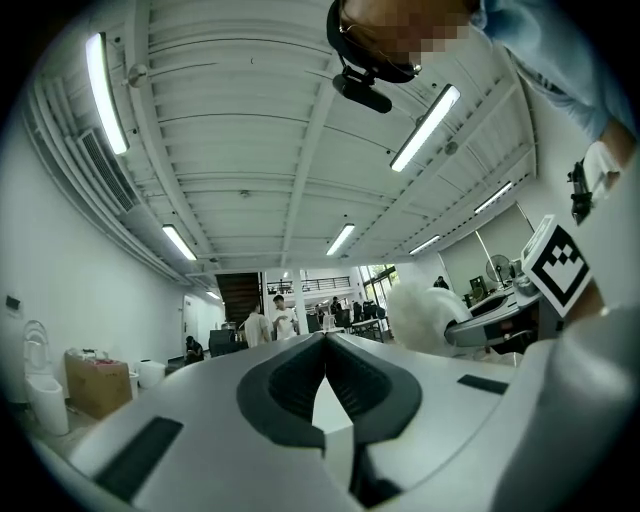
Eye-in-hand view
Depth comparison between pixel 418,340 and pixel 200,280: which is farther?
Comparing how far pixel 418,340 and pixel 200,280 are from the camera, the farther is pixel 200,280.
How long would a straight line from pixel 418,340 to pixel 238,238 be?
Measured point to point, pixel 418,340 and pixel 238,238 are 3.44m apart.
what depth is pixel 208,133 at
Measured from the camera, pixel 208,133 is 1.11m away.
Check the photo: how much farther is pixel 238,238 than pixel 320,136?
Compared with pixel 320,136, pixel 238,238 is farther from the lens by 1.50m.
